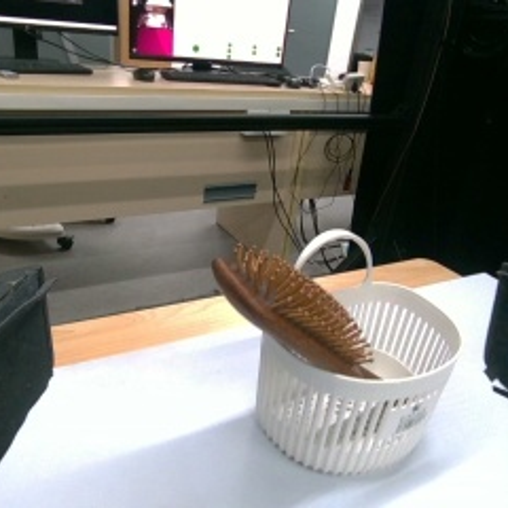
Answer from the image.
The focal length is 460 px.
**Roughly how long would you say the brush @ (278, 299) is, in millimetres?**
Around 115 millimetres long.

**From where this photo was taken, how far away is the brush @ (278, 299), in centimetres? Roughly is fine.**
About 27 centimetres.

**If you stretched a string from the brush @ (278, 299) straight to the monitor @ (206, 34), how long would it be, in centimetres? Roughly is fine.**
That's roughly 165 centimetres.

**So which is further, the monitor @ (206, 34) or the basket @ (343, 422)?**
The monitor, it's more distant.

